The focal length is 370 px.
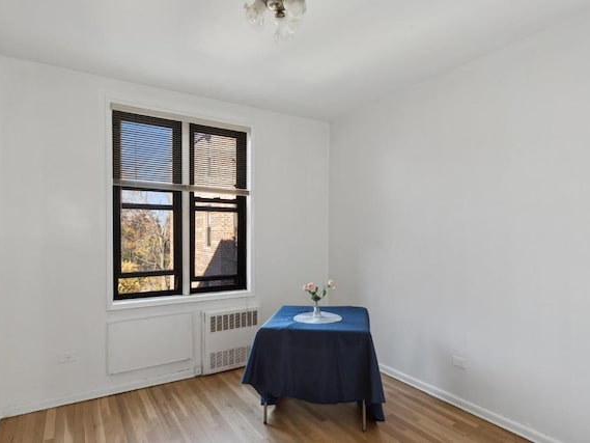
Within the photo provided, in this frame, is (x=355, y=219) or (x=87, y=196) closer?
(x=87, y=196)

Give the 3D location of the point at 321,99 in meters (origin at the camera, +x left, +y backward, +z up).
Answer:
(-0.29, -3.89, 1.30)

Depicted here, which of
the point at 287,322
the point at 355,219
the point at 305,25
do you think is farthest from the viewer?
the point at 355,219

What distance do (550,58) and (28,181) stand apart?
4.07 metres

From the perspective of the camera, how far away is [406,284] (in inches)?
140

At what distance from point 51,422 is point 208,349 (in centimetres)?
138

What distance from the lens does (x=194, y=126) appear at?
3.93m

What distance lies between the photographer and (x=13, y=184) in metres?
3.03

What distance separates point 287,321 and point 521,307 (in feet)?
5.76

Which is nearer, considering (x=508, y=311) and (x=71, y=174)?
(x=508, y=311)

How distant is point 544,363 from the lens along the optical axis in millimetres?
2496

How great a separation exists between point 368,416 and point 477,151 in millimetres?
2294

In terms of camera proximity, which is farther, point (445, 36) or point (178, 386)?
point (178, 386)

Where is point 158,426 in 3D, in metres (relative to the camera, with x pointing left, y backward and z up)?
(1.03, -2.81, -1.56)

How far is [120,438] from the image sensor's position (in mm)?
2656

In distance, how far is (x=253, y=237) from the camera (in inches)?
164

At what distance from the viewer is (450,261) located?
10.4ft

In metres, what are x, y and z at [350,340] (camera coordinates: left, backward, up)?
(-0.41, -2.68, -0.88)

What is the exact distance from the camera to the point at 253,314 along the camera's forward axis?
13.5 ft

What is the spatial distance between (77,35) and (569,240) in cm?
367

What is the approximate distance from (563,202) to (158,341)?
3.57 meters

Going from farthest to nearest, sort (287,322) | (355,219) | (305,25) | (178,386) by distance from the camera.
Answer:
(355,219), (178,386), (287,322), (305,25)

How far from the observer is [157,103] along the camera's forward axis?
11.9 ft
